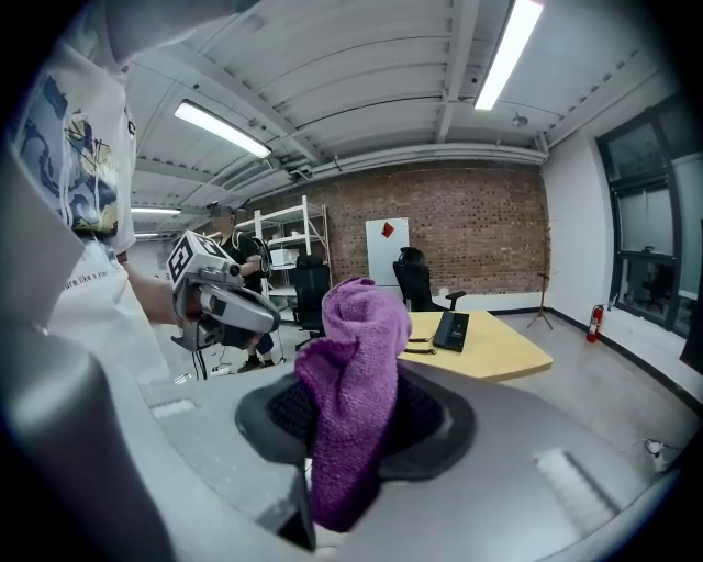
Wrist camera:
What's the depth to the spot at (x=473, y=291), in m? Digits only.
2.180
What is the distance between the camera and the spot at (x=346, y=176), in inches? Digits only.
96.8
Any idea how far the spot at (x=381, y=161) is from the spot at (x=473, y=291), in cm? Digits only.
232.1
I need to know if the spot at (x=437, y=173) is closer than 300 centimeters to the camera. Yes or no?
Yes
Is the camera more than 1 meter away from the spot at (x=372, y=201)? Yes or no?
Yes
